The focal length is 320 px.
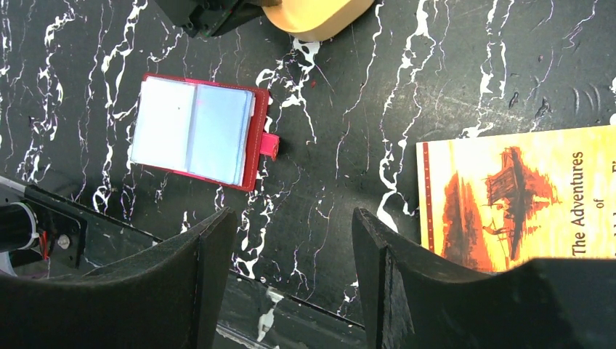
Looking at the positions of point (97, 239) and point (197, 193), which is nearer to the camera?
point (197, 193)

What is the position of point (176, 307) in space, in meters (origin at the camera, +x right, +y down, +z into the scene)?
(-0.034, 0.034, 0.081)

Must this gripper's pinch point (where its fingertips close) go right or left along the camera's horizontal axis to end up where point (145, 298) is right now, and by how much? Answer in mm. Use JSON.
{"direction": "left", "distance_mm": 26}

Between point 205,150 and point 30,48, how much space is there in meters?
0.32

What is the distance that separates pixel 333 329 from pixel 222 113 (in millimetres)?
243

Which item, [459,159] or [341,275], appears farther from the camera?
[341,275]

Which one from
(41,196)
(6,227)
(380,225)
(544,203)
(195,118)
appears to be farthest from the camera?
(41,196)

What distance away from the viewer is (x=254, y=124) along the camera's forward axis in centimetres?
31.5

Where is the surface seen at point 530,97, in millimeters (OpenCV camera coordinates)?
(173, -63, 242)

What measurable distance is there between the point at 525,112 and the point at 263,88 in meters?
0.23

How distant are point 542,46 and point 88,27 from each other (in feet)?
1.57

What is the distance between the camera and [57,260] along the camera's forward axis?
0.43 meters

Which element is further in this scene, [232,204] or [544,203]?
[232,204]

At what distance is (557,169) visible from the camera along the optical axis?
222 millimetres

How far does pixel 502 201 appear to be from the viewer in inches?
9.28

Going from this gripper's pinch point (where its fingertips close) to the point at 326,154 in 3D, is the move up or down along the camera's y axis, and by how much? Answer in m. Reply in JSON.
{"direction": "up", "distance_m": 0.040}

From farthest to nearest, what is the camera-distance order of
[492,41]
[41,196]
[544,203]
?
[41,196] → [492,41] → [544,203]

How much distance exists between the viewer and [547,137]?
0.22m

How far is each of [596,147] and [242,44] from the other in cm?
30.7

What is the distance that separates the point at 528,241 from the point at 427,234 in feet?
0.23

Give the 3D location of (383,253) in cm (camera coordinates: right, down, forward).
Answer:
(2.2, 2.2, 9.1)

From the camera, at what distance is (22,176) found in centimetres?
44.6

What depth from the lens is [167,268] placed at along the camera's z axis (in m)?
0.08

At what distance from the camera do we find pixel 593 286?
32 mm

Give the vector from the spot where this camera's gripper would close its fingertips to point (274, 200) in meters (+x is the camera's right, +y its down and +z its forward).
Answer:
(-0.027, 0.005, 0.171)

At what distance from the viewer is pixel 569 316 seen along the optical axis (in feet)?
0.10

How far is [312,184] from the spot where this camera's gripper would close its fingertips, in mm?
157
